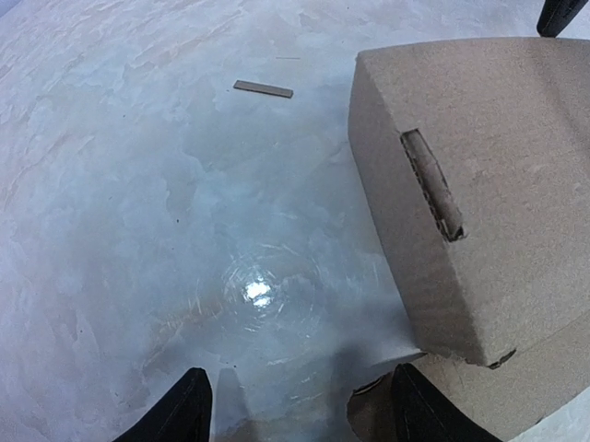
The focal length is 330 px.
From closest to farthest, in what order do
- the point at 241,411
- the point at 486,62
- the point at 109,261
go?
the point at 486,62 < the point at 241,411 < the point at 109,261

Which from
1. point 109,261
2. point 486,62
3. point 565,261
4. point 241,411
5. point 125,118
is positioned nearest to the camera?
point 565,261

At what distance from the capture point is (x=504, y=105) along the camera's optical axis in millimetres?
78

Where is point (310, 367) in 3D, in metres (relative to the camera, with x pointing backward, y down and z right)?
(-0.109, 0.052, 0.005)

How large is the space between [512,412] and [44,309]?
0.686 ft

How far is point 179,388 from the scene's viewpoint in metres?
0.08

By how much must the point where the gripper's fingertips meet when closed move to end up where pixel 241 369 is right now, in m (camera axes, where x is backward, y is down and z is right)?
(-0.015, 0.003, -0.021)

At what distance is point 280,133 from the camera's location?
139 millimetres

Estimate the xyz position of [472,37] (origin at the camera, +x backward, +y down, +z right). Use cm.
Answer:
(-15.6, -11.3, 10.8)

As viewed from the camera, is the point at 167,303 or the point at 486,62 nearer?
the point at 486,62

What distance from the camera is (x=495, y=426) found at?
91 mm

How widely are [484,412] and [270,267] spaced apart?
10.1 centimetres

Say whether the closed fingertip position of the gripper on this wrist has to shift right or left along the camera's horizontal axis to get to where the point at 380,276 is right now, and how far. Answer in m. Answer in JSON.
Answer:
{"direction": "right", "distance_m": 0.030}

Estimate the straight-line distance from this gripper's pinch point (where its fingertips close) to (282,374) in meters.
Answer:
0.02

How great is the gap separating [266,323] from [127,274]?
0.205 feet

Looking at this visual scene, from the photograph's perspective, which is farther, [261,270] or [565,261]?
[261,270]

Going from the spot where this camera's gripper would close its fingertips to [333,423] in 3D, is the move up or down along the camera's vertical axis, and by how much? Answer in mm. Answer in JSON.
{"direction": "down", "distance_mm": 22}

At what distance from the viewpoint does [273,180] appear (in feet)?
0.43

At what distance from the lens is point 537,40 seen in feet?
0.28

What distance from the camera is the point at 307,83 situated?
0.485 ft

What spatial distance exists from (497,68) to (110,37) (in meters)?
0.23

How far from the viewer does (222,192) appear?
0.13 meters

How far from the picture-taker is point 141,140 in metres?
0.14

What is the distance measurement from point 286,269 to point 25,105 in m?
0.22

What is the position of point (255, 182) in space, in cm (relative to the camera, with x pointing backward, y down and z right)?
(-13.3, -1.6, -1.6)

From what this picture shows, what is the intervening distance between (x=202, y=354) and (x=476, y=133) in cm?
11.7

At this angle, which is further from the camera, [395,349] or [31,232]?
[31,232]
